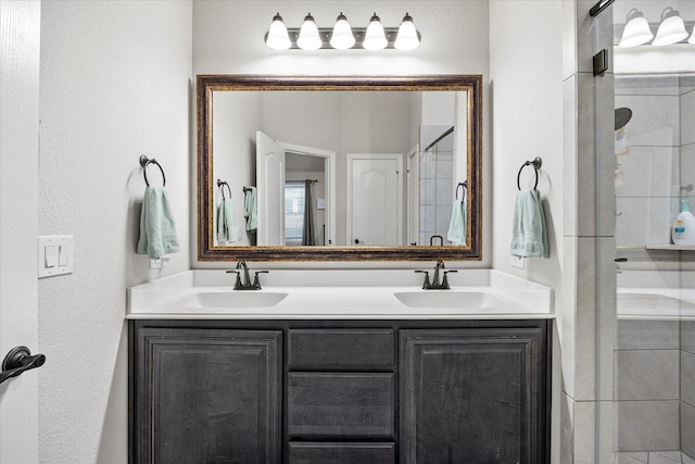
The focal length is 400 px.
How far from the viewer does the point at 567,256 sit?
141cm

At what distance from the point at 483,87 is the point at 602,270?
121cm

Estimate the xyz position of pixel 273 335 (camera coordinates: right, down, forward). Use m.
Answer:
(-0.28, 0.39, 1.53)

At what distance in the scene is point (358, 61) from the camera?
2154 mm

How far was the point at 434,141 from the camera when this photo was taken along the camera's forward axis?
215cm

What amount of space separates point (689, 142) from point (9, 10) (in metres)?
1.55

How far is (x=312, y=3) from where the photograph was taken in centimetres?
215

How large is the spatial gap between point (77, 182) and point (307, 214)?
3.70 feet

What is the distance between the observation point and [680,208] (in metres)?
1.04

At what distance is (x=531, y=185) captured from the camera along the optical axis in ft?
5.54

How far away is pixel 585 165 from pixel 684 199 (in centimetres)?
37

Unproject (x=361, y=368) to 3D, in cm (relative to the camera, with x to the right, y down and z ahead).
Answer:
(5, 53, 154)

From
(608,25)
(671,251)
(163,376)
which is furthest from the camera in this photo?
(163,376)

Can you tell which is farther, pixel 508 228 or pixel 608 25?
pixel 508 228

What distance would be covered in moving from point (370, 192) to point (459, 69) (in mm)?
817

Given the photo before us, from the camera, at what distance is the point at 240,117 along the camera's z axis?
2.18 m

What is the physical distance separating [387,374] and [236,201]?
3.99 feet

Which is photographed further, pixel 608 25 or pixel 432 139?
pixel 432 139

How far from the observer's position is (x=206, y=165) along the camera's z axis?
215cm

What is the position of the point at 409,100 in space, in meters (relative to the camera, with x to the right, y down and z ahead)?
(0.34, -0.71, 2.16)

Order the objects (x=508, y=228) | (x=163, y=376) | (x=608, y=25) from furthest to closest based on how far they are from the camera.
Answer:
(x=508, y=228) → (x=163, y=376) → (x=608, y=25)

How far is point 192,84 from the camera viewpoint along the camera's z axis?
215cm

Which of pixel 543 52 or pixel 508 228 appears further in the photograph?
pixel 508 228
